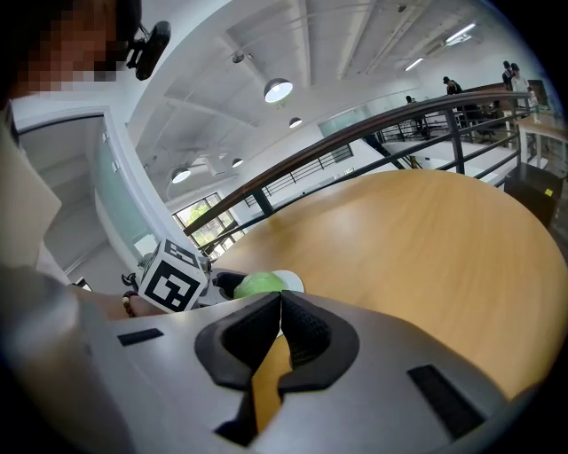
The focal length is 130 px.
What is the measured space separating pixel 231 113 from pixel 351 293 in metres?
4.705

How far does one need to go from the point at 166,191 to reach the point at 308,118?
5.292 m

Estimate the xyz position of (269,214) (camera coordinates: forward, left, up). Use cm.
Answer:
(85.5, 9.4, 6.0)

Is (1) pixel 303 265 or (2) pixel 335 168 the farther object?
(2) pixel 335 168

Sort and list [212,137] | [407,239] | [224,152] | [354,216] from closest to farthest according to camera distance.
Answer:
1. [407,239]
2. [354,216]
3. [212,137]
4. [224,152]

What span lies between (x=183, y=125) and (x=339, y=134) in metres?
3.900

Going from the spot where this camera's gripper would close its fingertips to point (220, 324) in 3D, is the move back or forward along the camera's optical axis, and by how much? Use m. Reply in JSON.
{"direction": "back", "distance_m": 0.053}

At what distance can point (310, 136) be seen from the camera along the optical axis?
4478 mm

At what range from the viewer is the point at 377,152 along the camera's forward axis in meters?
3.018

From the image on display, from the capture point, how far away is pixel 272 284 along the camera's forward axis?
227 mm

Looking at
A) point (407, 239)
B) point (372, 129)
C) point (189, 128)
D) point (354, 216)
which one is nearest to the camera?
point (407, 239)

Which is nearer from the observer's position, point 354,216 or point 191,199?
point 354,216

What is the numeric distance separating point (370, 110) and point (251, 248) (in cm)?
637.3

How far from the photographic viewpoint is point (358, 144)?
3780mm

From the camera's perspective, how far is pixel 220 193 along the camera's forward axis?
5434mm

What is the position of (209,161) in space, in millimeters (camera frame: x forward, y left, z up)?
(3328, 2130, 1754)

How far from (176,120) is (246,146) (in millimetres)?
2768

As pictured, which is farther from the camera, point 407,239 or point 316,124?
point 316,124

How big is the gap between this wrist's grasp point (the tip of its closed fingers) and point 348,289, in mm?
140

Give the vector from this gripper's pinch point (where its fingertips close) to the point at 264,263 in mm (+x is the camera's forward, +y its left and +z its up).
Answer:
(269, 51, -64)

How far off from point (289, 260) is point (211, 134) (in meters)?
4.789

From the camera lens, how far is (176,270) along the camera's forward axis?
0.419ft

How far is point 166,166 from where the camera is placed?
2996mm

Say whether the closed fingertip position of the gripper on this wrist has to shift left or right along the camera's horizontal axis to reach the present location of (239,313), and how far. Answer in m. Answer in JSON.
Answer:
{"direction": "left", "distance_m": 0.018}

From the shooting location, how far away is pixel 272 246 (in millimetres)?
445

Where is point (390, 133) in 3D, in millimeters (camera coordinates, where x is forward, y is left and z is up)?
(3397, -3670, 3125)

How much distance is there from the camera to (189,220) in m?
4.208
